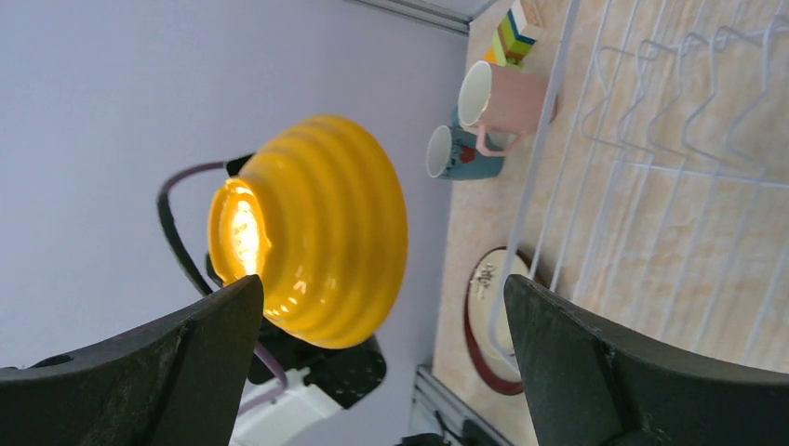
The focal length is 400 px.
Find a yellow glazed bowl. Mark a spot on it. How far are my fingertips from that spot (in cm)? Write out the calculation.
Where the fingertips would meet: pixel (384, 281), depth ≈ 14.9 cm
Yellow glazed bowl: pixel (308, 223), depth ≈ 17.2 cm
Ahead = object depth − fingertip depth = 17.2 − 14.9 = 2.3 cm
Right of the fingertips ≈ -3.3 cm
Down from the fingertips ≈ -2.1 cm
Distance = √(ahead² + right² + down²) = √(2.3² + (-3.3)² + (-2.1)²) = 4.5 cm
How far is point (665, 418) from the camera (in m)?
0.062
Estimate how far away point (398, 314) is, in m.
0.833
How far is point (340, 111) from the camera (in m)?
0.777
